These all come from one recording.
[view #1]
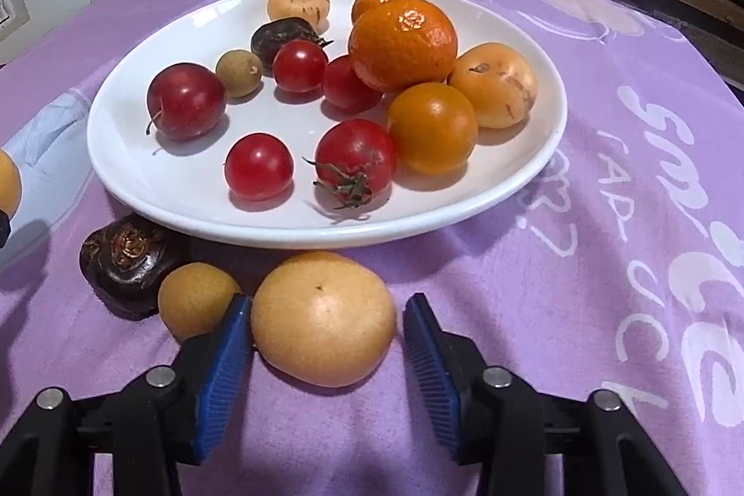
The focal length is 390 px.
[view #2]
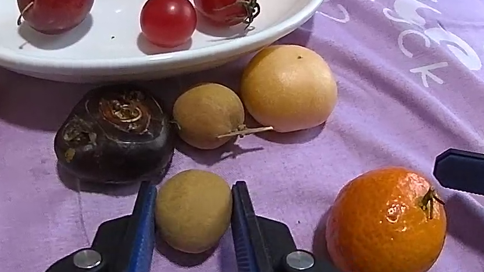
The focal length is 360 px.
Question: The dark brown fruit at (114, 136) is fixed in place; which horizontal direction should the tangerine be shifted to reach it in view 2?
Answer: Left.

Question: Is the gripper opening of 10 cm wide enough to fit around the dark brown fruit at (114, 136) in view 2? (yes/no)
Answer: Yes.

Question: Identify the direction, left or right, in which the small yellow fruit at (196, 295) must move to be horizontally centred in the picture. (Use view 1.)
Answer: Right.

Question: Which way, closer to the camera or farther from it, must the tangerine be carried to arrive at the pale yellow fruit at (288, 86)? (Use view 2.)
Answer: Farther.

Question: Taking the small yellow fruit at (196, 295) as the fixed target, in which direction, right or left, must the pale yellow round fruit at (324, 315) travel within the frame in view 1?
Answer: Left.

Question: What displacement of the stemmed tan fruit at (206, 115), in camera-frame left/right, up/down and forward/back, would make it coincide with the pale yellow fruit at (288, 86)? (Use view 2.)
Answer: 3.4 cm right, 1.2 cm up and 0.8 cm forward.

